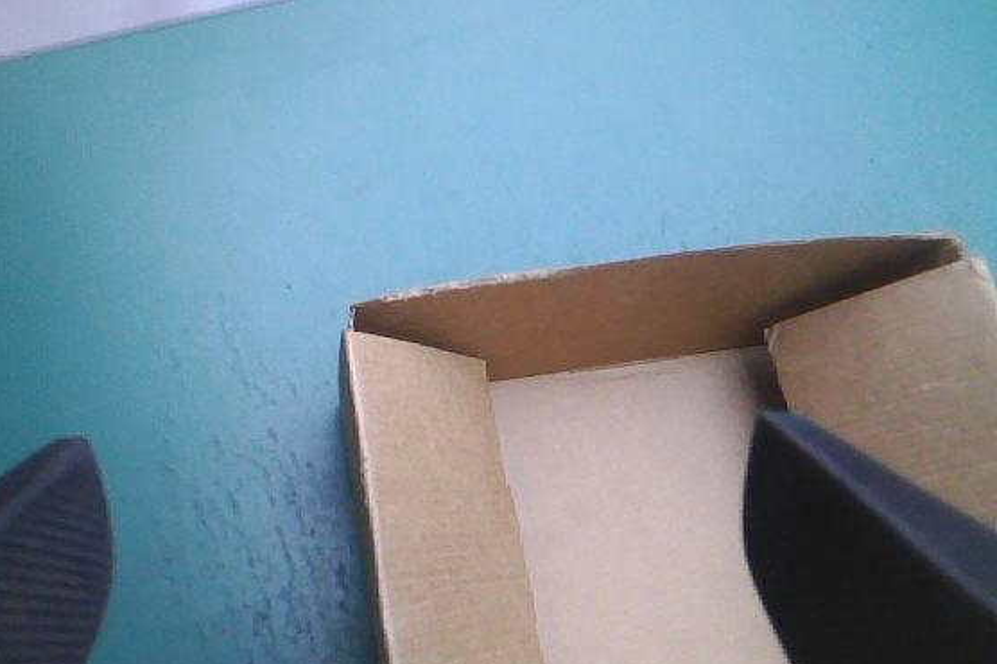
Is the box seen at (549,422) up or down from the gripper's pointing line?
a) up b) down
b) down
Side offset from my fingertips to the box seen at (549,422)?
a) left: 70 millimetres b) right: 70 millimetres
b) right: 70 millimetres
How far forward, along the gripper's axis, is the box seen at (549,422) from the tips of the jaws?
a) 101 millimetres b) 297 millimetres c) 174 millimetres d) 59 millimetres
b) 297 millimetres
